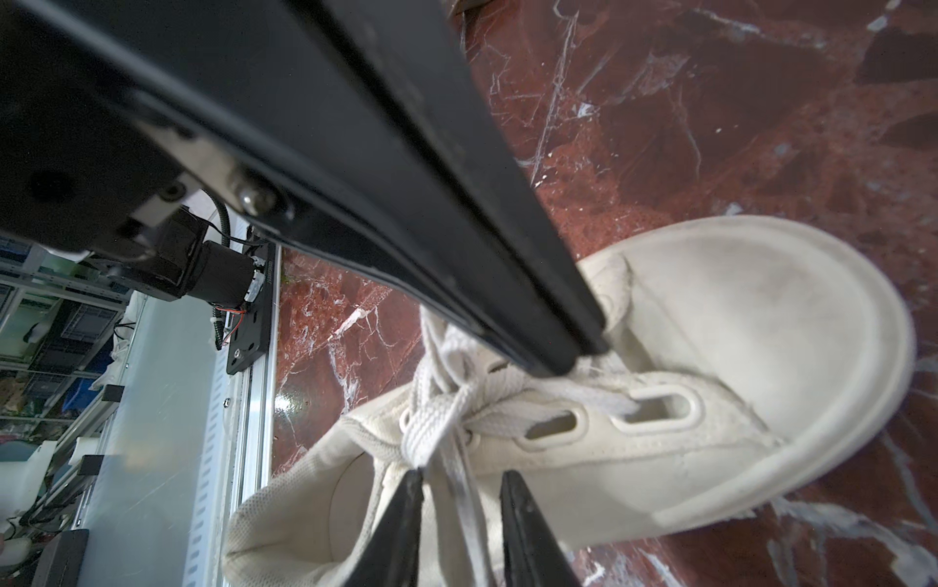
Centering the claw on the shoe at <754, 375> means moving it 8 cm to the right and 3 cm up.
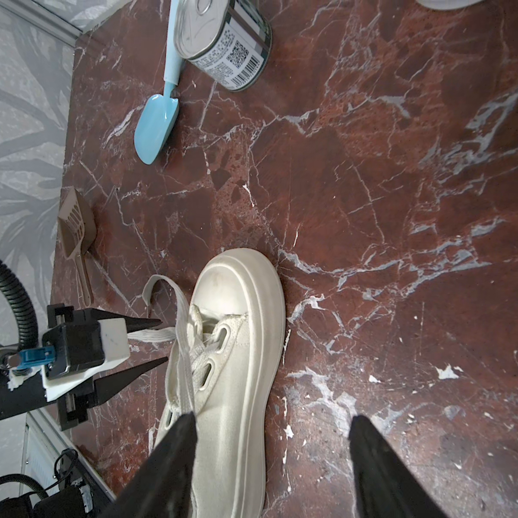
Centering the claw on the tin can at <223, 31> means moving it 4 cm to the left and 14 cm up.
